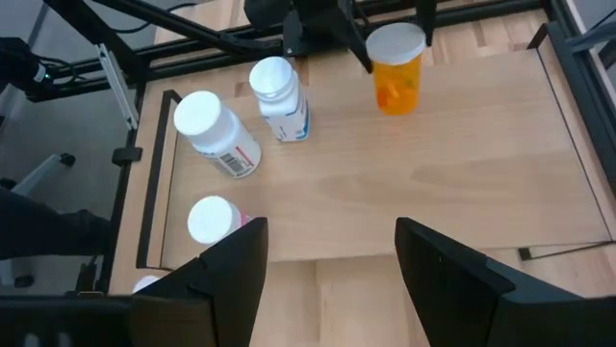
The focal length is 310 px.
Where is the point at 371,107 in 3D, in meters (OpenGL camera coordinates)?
(0.070, 0.073, -0.335)

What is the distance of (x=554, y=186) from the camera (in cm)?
27.0

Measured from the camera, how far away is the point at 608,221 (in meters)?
0.250

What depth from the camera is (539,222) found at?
10.36 inches

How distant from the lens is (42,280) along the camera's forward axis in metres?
1.434

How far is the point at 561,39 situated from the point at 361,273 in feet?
1.092

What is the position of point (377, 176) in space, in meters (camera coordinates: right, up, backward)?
(0.071, -0.001, -0.307)

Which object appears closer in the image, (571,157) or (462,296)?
(462,296)

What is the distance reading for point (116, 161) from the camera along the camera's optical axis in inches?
22.45

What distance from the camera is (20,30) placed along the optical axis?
2185 millimetres

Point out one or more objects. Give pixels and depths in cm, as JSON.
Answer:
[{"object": "orange bottle", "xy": [397, 66], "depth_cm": 24.2}]

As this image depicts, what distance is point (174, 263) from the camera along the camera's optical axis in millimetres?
320

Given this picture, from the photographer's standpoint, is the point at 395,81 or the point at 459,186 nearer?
the point at 395,81

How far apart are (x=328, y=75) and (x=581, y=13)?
1.295ft

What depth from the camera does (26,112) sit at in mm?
1947

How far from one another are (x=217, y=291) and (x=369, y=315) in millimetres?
384

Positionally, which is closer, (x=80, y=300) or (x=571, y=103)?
(x=80, y=300)

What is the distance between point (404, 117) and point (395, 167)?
0.057 meters
